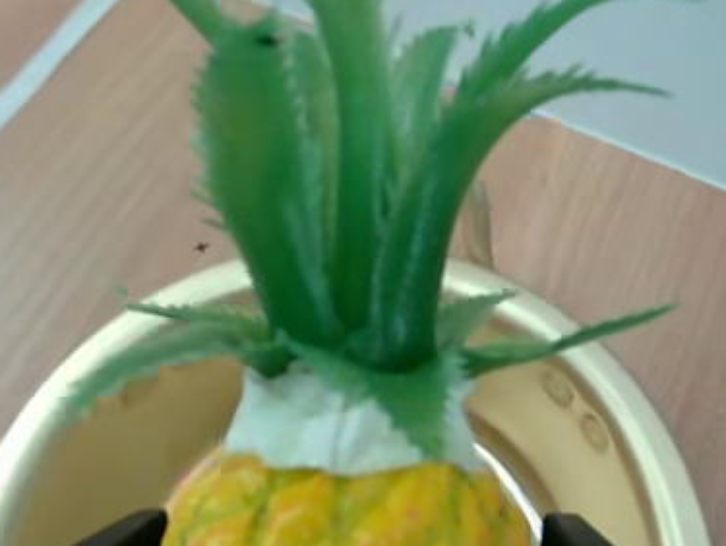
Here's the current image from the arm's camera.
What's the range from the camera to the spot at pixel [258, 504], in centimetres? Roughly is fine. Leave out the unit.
9
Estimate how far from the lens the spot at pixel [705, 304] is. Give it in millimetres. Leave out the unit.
266
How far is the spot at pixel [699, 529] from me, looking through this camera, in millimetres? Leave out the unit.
155
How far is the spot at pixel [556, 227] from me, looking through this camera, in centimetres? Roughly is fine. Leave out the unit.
29
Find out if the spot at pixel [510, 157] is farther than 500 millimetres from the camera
No
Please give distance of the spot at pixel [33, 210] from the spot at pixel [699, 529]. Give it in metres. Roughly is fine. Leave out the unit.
0.26
